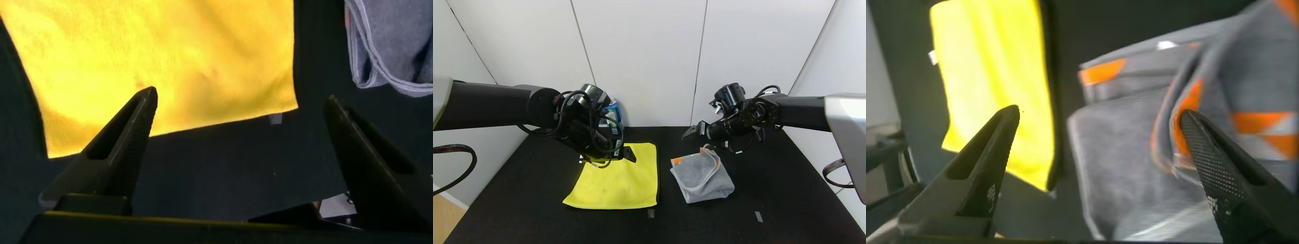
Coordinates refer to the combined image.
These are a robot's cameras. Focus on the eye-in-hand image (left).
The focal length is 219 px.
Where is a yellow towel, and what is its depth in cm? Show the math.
Pixel: (169, 55)
Edges: (28, 79), (292, 68)
Apparent size = sqrt((292 - 28)^2 + (79 - 68)^2) = 264 px
True size: about 27.8 cm
Distance = focal length * true size / apparent size = 219 * 27.8 / 264 = 23.1 cm
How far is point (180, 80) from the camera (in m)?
0.237
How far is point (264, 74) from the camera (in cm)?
25.6
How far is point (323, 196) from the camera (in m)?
0.368
